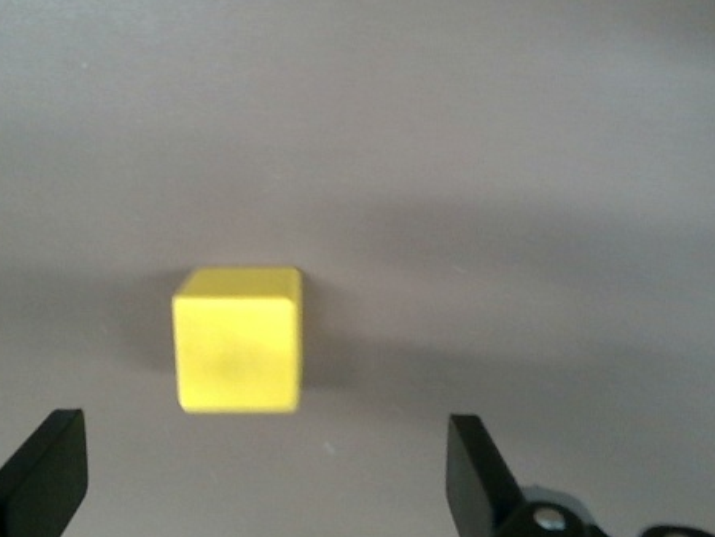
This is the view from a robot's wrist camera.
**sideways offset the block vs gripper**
left: 1.9 cm

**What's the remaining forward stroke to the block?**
8.6 cm

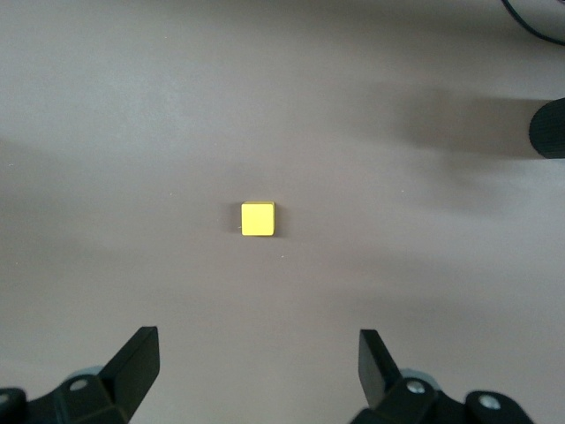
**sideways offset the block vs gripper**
left: 2.6 cm

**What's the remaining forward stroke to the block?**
37.5 cm

